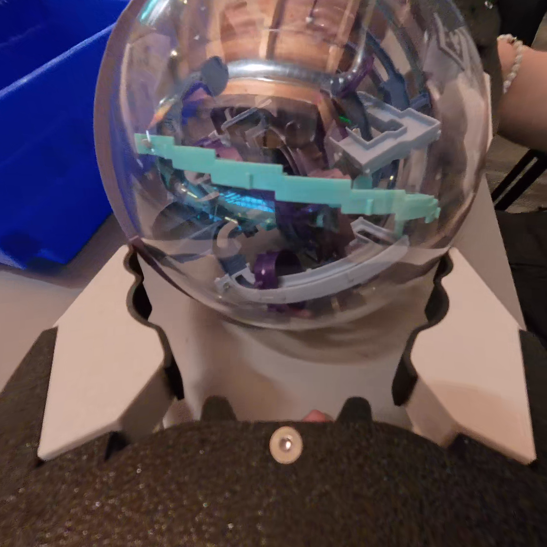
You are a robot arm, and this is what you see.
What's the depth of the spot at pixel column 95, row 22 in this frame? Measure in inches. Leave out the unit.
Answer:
12.0
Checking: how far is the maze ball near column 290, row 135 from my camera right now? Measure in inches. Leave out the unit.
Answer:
3.4
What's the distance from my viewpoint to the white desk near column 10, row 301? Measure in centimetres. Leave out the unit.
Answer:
19.1
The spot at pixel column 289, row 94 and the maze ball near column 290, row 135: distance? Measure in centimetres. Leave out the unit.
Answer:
1.2
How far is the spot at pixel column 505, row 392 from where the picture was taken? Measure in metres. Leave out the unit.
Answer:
0.061
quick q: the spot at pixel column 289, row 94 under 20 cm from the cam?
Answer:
yes
